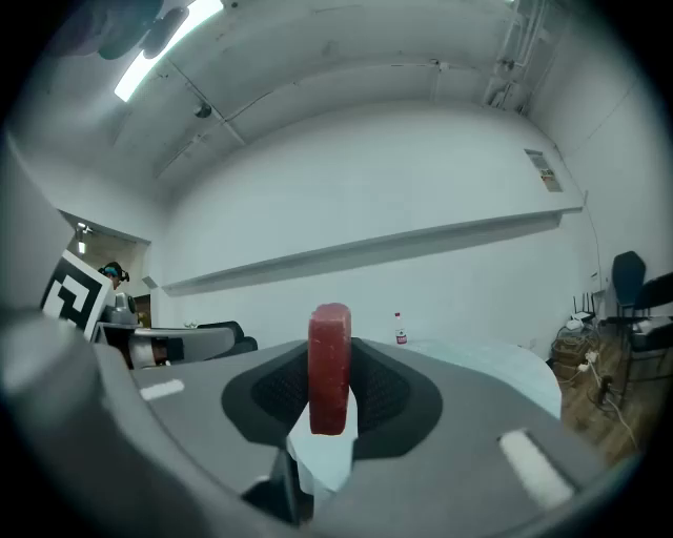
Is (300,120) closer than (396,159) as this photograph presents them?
No

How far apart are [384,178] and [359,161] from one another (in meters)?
0.277

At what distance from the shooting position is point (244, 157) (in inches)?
61.01

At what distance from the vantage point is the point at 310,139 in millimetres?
1355

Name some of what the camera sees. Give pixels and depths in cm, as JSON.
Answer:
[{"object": "small bottle", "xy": [400, 332], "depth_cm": 91.3}]

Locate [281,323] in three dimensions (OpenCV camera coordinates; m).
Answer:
(-0.485, 0.498, 1.292)

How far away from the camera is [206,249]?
1.445 metres

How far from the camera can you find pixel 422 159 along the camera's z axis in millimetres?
1086

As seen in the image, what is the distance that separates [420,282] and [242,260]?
1.488 meters

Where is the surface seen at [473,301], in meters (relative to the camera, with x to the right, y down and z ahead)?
(1.040, 0.269, 0.978)

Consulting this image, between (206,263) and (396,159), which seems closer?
(396,159)

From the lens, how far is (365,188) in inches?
45.20

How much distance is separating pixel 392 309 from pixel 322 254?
703 millimetres

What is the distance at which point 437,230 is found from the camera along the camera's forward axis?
1.079 meters

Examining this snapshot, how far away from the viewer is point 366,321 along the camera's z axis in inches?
44.99

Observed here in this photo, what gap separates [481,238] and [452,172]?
0.584 metres

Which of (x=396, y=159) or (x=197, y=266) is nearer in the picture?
(x=396, y=159)

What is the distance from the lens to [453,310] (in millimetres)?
1006
